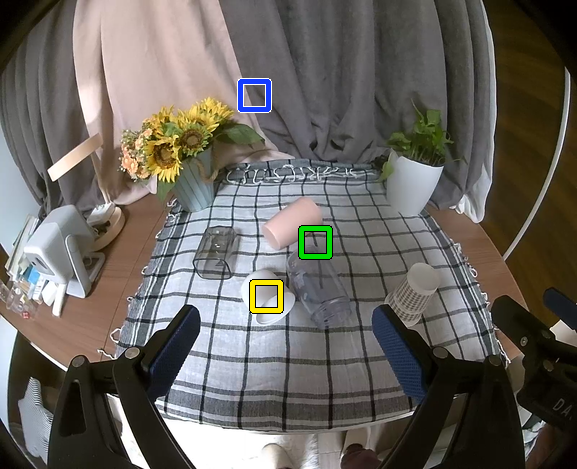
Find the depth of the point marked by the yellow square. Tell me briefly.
Looks like 300mm.

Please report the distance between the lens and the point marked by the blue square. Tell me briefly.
It's roughly 516mm from the lens.

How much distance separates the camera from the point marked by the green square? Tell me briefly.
Close to 455mm.

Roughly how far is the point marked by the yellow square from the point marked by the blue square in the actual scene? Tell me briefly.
It's about 541mm.

